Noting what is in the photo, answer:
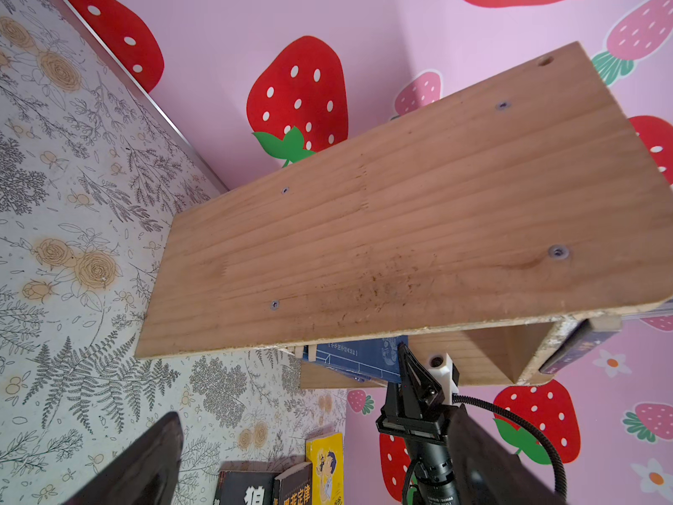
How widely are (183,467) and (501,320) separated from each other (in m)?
0.408

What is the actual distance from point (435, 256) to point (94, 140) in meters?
0.412

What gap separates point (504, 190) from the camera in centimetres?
21.3

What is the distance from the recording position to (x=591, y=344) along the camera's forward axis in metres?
0.195

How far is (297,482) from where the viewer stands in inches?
19.86

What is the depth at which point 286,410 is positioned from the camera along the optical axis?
55.4 cm

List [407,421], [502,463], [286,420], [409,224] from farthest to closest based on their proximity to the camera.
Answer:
[286,420] → [407,421] → [409,224] → [502,463]

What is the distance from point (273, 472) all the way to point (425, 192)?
493 mm

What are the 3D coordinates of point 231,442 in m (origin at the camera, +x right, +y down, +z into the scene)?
(-0.164, 0.276, 0.421)

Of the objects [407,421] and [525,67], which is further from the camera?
[407,421]

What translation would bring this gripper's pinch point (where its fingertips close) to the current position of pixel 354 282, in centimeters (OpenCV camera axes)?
(2.0, -3.0, 14.3)

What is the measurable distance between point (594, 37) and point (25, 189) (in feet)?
2.145

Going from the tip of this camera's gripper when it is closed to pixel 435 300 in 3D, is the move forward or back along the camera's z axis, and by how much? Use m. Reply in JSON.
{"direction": "forward", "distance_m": 0.109}

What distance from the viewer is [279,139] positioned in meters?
0.487

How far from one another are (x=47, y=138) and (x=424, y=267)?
1.336ft

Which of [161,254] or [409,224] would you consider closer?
[409,224]

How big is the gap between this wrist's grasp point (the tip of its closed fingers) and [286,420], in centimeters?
53.3

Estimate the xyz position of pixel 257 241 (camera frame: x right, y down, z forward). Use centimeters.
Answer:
(-8.9, -1.1, 30.9)

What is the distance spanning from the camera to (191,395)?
14.89 inches

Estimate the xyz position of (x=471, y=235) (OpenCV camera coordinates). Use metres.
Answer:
(0.096, -0.011, 0.209)

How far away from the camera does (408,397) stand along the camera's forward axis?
1.007ft

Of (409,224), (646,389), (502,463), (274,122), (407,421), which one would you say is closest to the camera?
(502,463)

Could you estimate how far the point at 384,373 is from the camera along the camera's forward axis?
0.320 meters

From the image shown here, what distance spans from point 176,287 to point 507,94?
39.0cm

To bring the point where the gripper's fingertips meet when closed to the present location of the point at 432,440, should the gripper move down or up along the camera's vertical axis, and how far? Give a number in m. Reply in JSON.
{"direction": "down", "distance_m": 0.125}

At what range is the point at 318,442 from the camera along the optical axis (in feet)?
2.003

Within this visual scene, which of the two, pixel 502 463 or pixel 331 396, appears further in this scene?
pixel 331 396
